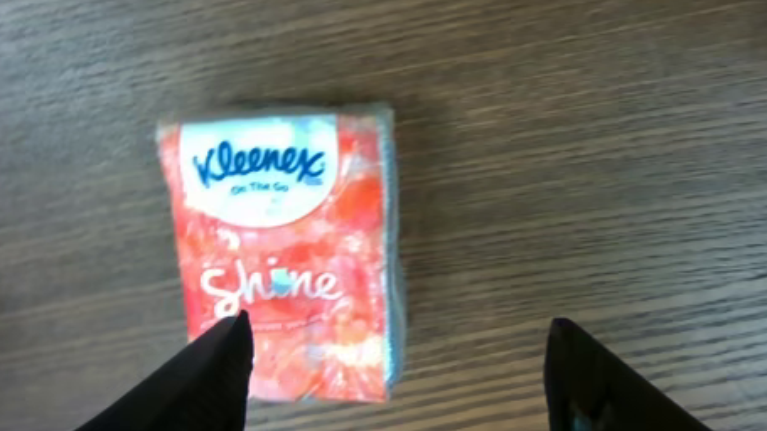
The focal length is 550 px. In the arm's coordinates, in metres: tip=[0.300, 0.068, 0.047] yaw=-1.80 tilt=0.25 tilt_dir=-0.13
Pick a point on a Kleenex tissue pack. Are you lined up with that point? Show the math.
Kleenex tissue pack: pixel (282, 246)
Where the gripper would land: (401, 262)
Offset right in the picture ≈ -0.029 m
Offset up in the picture ≈ 0.005 m
Picture right, in the arm's axes = (cos(yaw), sin(yaw)) = (cos(-1.80), sin(-1.80)) = (-0.227, -0.974)
Picture up, in the arm's axes = (-sin(yaw), cos(yaw)) = (0.974, -0.227)
Move = offset right * picture right + offset up * picture up = -0.029 * (-0.227, -0.974) + 0.005 * (0.974, -0.227) = (0.011, 0.027) m
Target = tip + move = (0.300, 0.068) + (0.011, 0.027) = (0.311, 0.095) m
Length of the move = sqrt(0.011^2 + 0.027^2) = 0.029 m
Lined up (within 0.02 m)? 0.029 >= 0.02, so no
